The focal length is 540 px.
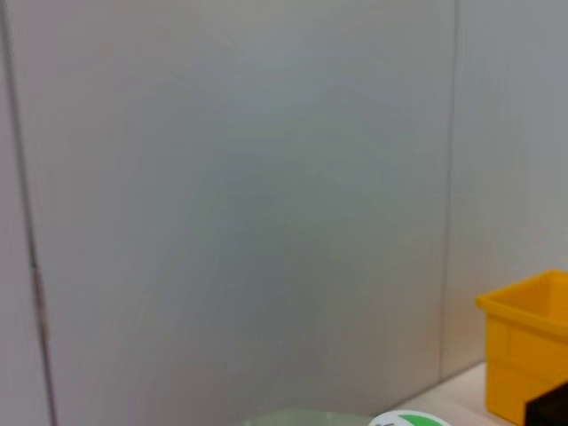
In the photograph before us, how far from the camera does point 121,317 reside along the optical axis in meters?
0.359

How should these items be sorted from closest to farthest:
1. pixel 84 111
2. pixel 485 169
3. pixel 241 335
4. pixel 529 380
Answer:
pixel 84 111 → pixel 241 335 → pixel 529 380 → pixel 485 169

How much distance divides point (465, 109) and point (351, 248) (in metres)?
0.197

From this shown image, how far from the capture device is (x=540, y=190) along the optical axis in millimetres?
670

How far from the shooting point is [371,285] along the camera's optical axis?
0.504 m

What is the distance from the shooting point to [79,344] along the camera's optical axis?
34.6 centimetres

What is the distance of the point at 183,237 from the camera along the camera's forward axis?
376 mm

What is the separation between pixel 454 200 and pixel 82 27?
0.398m

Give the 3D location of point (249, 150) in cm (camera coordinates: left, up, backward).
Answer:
(2.1, 4.8, -39.7)

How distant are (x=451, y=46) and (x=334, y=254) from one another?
234 mm

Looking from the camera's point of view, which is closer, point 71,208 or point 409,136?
point 71,208

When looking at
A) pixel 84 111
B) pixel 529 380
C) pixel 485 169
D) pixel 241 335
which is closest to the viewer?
pixel 84 111

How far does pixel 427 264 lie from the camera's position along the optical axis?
55.1 centimetres

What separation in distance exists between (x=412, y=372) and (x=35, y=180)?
0.416 meters

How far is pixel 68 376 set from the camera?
1.133 feet

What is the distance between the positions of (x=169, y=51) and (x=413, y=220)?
11.44 inches

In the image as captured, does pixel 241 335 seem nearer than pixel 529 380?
Yes

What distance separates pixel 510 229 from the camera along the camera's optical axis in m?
0.640

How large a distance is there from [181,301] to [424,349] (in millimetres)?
301

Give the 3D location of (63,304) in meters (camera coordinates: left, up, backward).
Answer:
(0.132, -0.055, -0.336)

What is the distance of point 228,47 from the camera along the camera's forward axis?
37.3 cm

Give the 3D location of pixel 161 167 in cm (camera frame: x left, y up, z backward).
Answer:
(7.7, 3.2, -35.8)

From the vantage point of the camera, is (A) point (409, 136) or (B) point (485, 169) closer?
(A) point (409, 136)
